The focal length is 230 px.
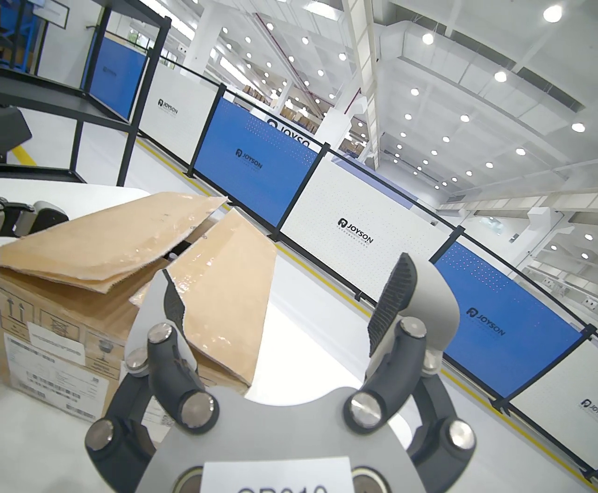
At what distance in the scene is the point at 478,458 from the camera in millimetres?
1268

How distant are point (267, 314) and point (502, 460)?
2.070 meters

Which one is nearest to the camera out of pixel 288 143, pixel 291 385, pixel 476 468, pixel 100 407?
pixel 100 407

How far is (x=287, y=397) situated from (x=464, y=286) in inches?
89.93

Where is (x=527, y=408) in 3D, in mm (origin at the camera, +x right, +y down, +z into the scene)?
(2238, 1527, 1960)

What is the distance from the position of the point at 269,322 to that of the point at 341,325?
133.5 centimetres

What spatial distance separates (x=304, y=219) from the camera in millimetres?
2535

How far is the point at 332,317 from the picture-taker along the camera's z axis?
173.8cm

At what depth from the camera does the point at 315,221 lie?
2.499m

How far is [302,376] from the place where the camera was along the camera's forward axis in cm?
44.2

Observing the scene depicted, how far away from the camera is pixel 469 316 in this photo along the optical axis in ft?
6.760

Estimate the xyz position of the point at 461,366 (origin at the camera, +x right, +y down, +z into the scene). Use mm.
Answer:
(1620, 1146, 2125)

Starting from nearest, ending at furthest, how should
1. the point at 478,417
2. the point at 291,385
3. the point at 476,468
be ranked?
the point at 291,385, the point at 476,468, the point at 478,417

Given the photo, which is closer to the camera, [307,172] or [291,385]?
[291,385]

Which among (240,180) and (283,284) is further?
(240,180)

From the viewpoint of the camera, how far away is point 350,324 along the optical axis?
70.19 inches

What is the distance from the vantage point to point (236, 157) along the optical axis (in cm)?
255.6

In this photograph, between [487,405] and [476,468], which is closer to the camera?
[476,468]

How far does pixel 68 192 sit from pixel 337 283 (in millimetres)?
2081

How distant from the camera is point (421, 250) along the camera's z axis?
2141 millimetres

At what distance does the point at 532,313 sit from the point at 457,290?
24.77 inches

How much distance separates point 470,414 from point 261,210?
2.591 metres

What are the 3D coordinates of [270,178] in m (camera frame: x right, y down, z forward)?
(-0.273, -0.773, 2.518)
